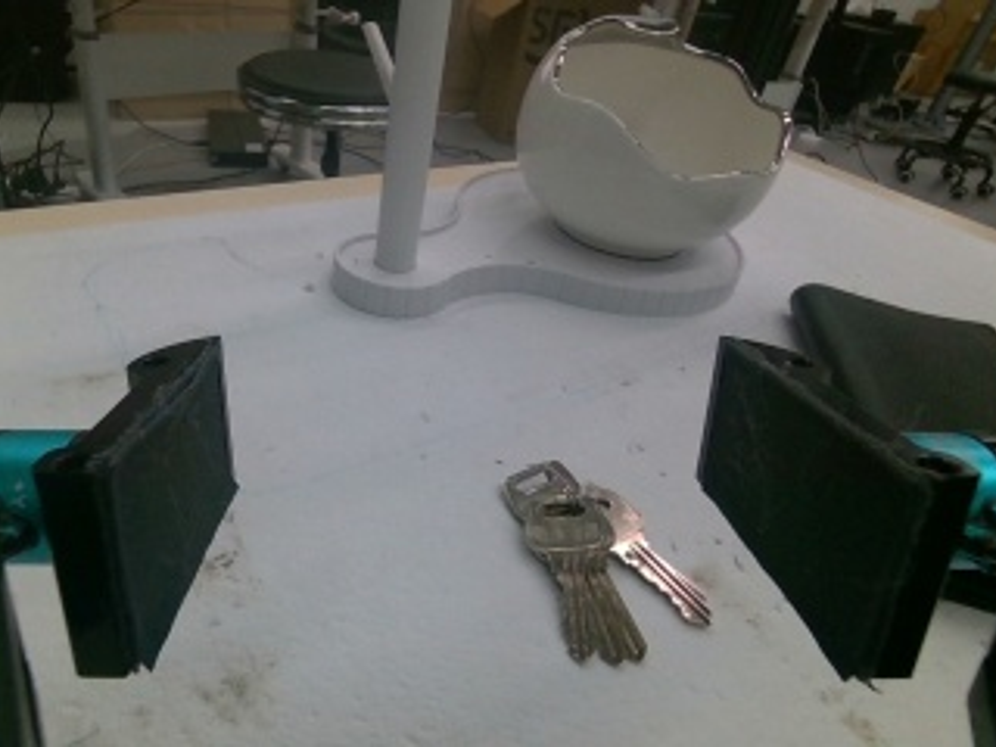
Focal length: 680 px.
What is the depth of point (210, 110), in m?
2.426
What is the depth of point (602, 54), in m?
0.368
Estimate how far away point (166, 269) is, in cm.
32.2
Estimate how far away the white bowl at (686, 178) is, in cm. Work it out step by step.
Actual size ≈ 12.4 cm
Edge pixels: (536, 75), (750, 210)
Size in pixels = √((750 − 536)² + (210 − 75)²) = 253 px
Distance = focal length × actual size / size in pixels = 680 × 12.4 / 253 = 33.3 cm
